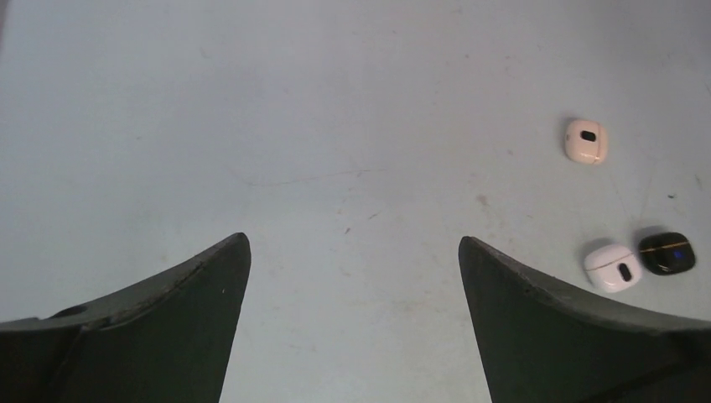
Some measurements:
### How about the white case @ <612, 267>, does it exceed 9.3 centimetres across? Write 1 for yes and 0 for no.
0

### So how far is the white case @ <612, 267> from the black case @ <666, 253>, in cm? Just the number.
6.9

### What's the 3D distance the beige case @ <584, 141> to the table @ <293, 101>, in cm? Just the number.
33.2

